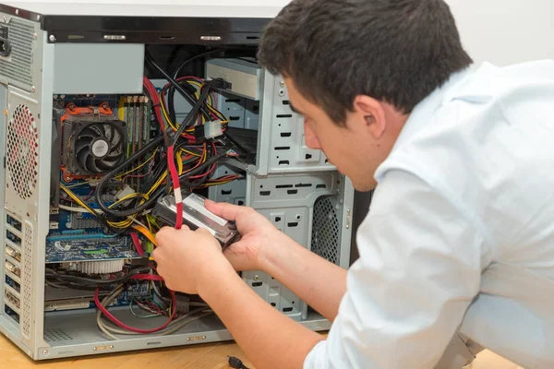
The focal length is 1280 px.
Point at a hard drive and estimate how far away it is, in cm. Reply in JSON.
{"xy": [196, 217], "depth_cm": 167.1}
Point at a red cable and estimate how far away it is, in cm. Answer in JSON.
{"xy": [175, 186], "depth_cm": 156.1}
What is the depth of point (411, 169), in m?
1.236
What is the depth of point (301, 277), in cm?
160.4
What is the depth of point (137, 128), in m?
1.860
